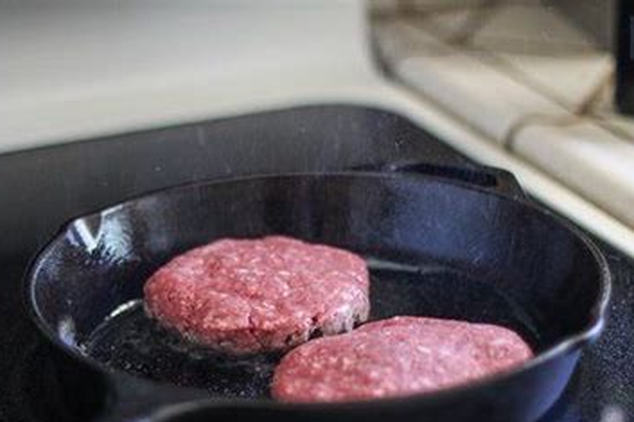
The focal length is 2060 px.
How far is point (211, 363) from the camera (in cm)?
103.0
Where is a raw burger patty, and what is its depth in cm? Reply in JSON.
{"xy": [396, 360], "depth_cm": 95.2}
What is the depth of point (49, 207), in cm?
123.6
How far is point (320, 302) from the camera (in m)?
1.046
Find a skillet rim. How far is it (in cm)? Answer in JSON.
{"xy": [363, 403], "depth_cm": 86.0}
